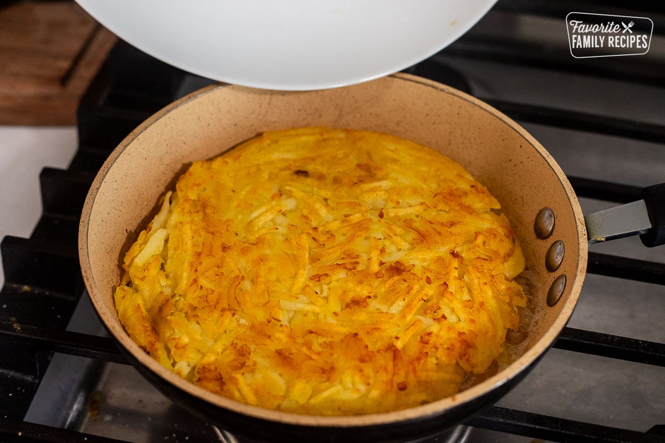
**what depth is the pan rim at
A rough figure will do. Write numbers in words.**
Four hundred twenty-six millimetres

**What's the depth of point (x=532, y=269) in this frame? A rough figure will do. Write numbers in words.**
Five hundred fifty-one millimetres

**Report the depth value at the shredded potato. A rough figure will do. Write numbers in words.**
Five hundred eleven millimetres

